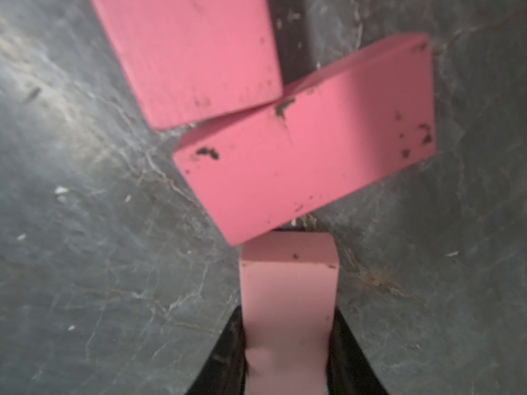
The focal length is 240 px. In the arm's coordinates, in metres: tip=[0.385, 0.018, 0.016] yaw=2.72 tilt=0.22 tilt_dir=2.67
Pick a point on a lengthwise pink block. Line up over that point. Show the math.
Lengthwise pink block: at (186, 19)
Going straight down, the gripper lands at: (290, 318)
Offset right in the picture ~ -0.022 m
Offset up in the picture ~ 0.092 m
Picture right, in the arm's axes = (cos(yaw), sin(yaw)) = (cos(2.72), sin(2.72)) = (-0.912, 0.409)
Picture up, in the arm's axes = (-sin(yaw), cos(yaw)) = (-0.409, -0.912)
Move = offset right * picture right + offset up * picture up = -0.022 * (-0.912, 0.409) + 0.092 * (-0.409, -0.912) = (-0.018, -0.093) m
Target = tip + move = (0.385, 0.018) + (-0.018, -0.093) = (0.367, -0.075) m
Distance to move = sqrt((-0.018)**2 + (-0.093)**2) = 0.095 m
Lined up already (within 0.02 m)? 0.095 >= 0.02, so no
